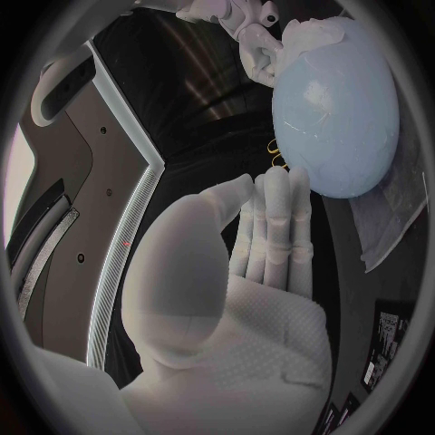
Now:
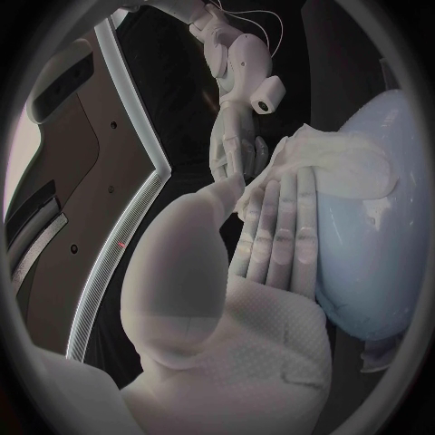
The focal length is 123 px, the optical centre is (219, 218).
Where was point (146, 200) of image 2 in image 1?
[144, 196]
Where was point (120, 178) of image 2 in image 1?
[116, 179]
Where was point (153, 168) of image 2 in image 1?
[146, 164]
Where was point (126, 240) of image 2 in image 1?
[130, 238]
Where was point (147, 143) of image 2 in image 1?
[137, 141]
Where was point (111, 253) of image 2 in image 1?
[117, 254]
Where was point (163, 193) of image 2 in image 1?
[159, 187]
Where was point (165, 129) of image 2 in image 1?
[153, 124]
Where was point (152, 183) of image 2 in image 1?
[148, 179]
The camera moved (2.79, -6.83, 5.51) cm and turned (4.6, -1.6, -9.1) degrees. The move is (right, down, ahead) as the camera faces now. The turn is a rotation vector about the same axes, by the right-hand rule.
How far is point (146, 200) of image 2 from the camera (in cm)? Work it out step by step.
Match in image 1: (144, 196)
Lens distortion: too large to triangulate
Estimated depth ≈ 115.7 cm
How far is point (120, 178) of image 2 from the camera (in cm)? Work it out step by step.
Match in image 1: (116, 179)
Lens distortion: too large to triangulate
Estimated depth ≈ 92.0 cm
